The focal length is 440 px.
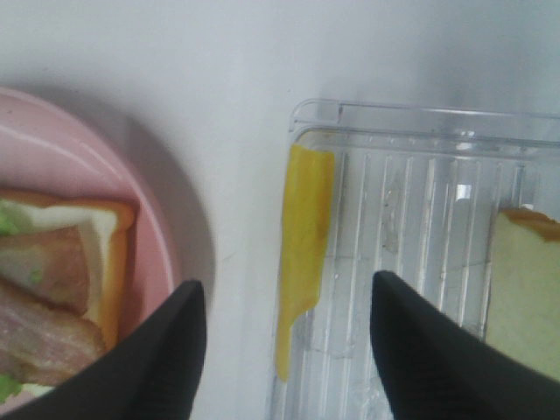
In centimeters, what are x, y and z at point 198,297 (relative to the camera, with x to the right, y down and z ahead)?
(-2.1, 2.6, 11.1)

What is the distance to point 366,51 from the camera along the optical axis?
0.226m

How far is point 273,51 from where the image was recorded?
0.229 meters

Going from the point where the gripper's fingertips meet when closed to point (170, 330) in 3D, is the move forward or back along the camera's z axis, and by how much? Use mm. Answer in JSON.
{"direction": "back", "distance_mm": 31}

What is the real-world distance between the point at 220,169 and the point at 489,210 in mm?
142

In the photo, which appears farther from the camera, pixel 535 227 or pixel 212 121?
pixel 212 121

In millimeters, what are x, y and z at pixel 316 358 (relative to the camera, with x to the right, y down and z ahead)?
(20, 90, 240)

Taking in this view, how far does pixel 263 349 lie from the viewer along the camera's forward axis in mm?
243

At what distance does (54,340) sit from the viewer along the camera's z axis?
21.0cm

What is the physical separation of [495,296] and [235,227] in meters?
0.135

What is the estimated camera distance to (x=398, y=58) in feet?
0.740

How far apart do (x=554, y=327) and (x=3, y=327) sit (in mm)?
245

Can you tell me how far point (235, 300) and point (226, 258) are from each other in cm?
2.4

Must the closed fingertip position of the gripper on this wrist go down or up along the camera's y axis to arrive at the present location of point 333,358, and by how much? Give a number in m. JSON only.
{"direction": "down", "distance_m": 0.058}

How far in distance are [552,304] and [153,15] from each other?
229 mm

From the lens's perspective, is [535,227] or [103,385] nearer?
[103,385]

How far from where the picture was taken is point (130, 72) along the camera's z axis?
235 millimetres

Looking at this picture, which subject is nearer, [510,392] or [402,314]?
[510,392]

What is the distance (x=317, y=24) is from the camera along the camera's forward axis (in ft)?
0.745

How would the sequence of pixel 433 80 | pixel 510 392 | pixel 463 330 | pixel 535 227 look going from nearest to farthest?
pixel 510 392 → pixel 463 330 → pixel 535 227 → pixel 433 80

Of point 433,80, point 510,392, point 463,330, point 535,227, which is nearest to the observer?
point 510,392

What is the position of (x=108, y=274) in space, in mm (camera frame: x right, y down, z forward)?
(-86, 40, 220)

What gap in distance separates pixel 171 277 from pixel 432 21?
181mm

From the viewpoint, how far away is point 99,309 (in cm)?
21.6

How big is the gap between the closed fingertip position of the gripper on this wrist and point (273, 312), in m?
0.125

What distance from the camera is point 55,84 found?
23.9cm

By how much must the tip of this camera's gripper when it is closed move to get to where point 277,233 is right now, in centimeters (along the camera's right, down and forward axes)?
(-0.2, -1.0, 11.7)
